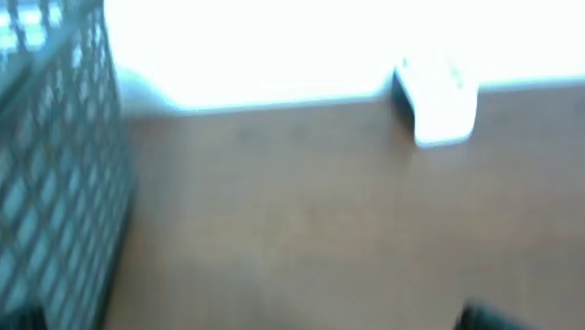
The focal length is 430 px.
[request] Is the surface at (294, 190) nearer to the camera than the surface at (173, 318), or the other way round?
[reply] The surface at (173, 318)
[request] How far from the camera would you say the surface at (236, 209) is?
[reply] About 52.8 centimeters
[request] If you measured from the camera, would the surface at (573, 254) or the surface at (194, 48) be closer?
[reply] The surface at (573, 254)
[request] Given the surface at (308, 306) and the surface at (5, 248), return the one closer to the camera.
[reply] The surface at (5, 248)
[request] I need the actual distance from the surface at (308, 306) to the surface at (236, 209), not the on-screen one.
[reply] About 16.2 centimeters
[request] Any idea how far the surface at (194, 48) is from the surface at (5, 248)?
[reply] About 51.5 centimeters
